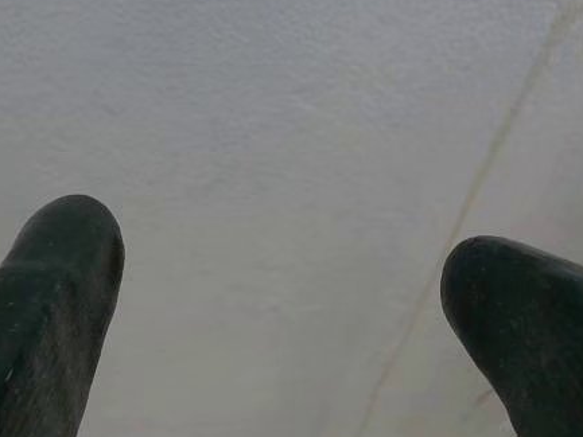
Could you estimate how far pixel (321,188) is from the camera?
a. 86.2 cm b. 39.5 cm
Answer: b.
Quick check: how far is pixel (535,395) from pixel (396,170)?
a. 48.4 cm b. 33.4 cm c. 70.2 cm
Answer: b.
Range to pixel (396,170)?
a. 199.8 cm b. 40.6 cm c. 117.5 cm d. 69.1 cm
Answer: b.
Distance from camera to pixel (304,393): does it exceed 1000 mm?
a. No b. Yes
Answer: a.
